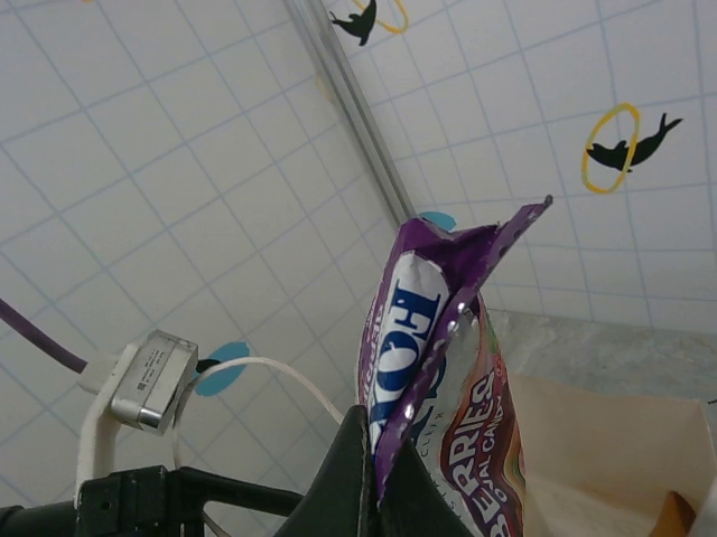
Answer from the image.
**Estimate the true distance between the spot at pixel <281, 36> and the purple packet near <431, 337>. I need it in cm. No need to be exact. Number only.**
63

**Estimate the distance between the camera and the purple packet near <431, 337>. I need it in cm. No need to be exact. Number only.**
8

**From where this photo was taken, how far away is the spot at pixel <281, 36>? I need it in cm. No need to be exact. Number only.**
59

